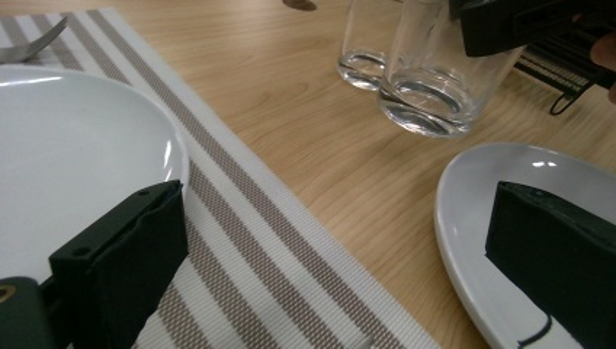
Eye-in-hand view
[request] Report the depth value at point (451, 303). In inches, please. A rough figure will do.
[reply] 7 inches
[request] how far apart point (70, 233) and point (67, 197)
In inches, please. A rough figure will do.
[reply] 1 inch
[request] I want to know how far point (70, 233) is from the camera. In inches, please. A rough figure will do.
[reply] 6 inches
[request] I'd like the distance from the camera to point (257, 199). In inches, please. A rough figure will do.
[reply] 7 inches
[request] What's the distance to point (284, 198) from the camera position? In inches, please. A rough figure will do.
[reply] 8 inches
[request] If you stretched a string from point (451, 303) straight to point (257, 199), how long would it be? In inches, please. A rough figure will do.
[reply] 5 inches
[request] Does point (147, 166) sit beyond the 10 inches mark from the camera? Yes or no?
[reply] no
